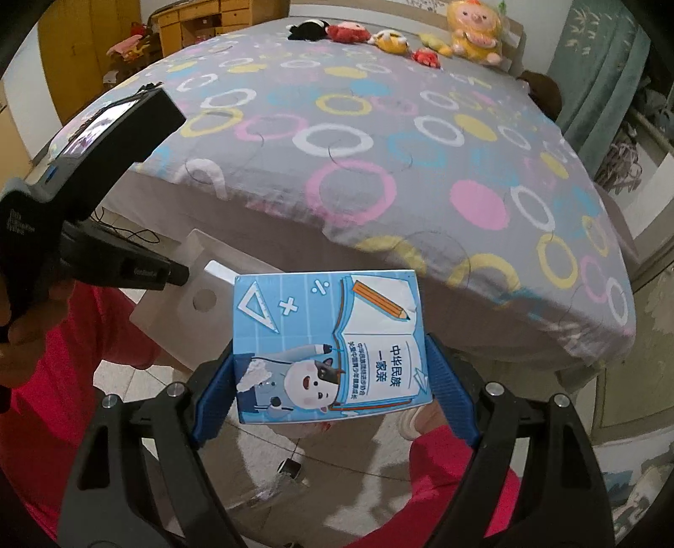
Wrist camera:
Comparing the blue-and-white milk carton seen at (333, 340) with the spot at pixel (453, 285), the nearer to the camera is the blue-and-white milk carton seen at (333, 340).
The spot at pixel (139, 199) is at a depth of 386 millimetres.
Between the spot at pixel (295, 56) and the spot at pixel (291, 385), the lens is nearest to the spot at pixel (291, 385).
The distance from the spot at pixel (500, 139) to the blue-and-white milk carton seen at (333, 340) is 616 millimetres.
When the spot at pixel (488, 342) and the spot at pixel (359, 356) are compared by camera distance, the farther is the spot at pixel (488, 342).
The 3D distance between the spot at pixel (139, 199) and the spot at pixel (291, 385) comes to 510 millimetres.
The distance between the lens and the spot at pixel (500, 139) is 456 millimetres.
